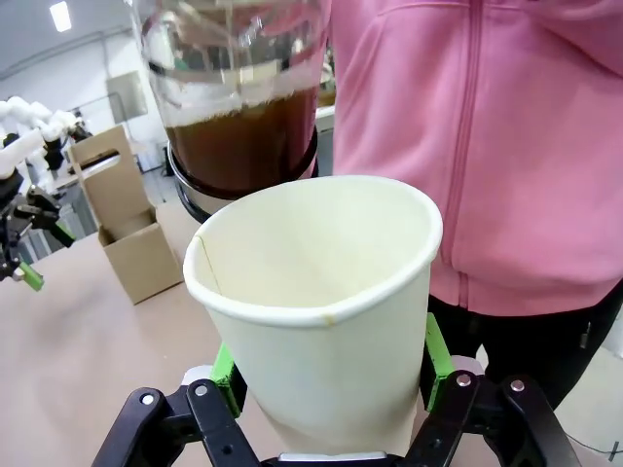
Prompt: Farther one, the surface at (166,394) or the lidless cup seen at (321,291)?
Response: surface at (166,394)

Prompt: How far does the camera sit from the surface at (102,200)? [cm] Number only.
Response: 43.9

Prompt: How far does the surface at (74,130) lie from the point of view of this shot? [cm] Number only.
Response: 167.0

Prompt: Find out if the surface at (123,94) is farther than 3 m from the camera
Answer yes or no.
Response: yes

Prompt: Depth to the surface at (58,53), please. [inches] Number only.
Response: 160.6

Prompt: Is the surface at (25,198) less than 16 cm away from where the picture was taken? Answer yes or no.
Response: no

